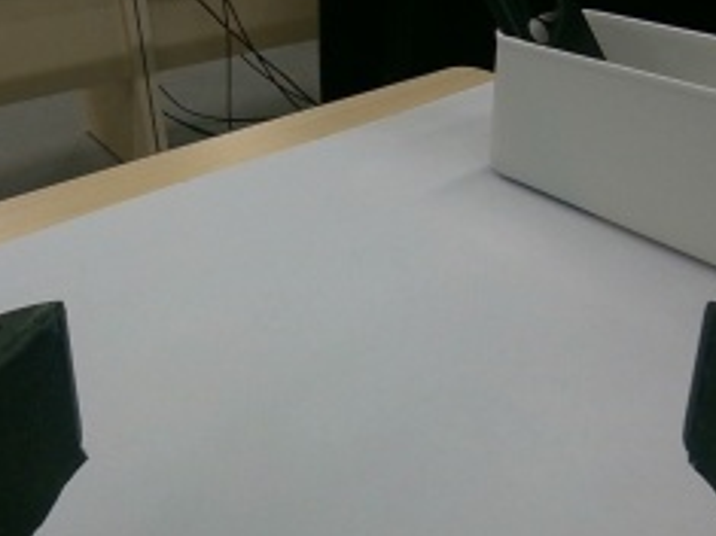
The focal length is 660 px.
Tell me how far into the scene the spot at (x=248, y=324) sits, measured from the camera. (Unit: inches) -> About 12.8 inches.
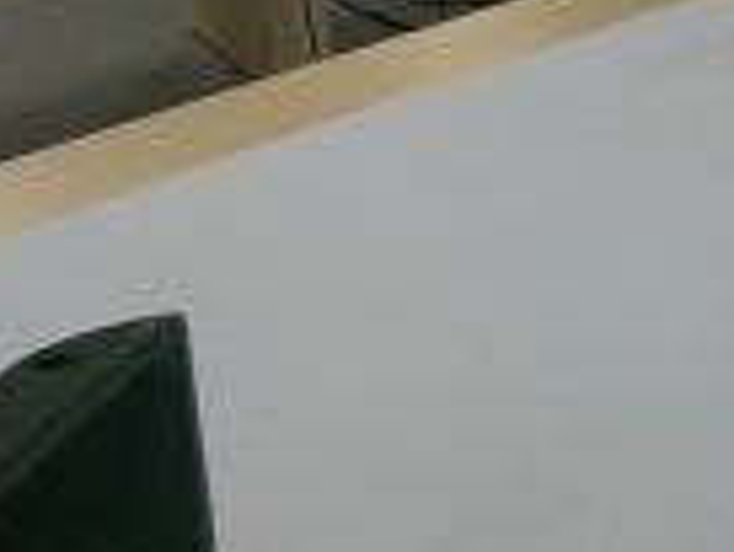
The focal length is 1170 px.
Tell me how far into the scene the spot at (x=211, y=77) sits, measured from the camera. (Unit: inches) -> About 85.4 inches.
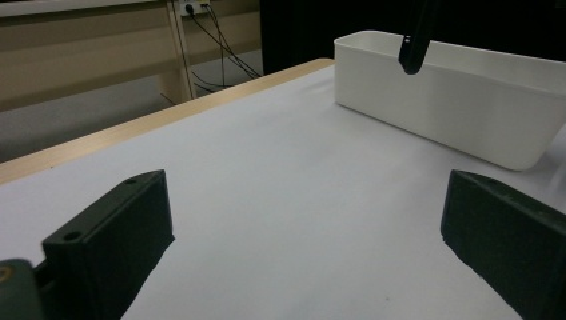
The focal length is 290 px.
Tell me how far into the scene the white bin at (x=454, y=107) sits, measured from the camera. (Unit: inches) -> About 12.9 inches.
